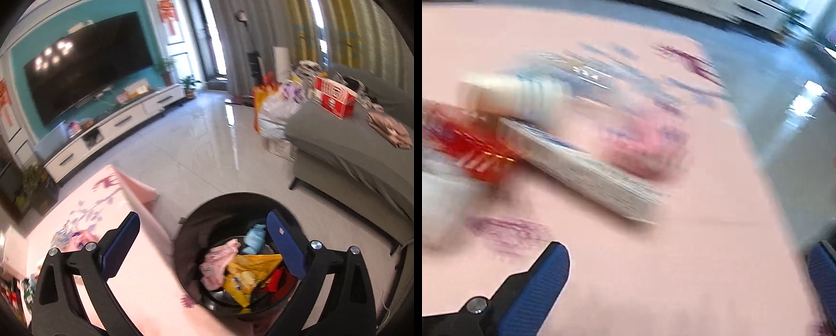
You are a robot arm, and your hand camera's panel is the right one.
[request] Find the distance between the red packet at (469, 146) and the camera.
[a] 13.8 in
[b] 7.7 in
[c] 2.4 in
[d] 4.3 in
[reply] [b]
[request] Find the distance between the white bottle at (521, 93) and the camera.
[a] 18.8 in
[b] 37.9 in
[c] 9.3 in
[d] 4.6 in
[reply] [c]
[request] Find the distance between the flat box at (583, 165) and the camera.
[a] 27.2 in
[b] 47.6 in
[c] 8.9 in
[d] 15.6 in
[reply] [c]
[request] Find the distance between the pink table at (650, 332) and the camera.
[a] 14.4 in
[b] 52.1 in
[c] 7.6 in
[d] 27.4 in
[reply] [c]
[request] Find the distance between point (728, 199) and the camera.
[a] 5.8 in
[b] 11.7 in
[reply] [b]
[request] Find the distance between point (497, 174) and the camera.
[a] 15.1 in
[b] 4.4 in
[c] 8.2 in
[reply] [c]
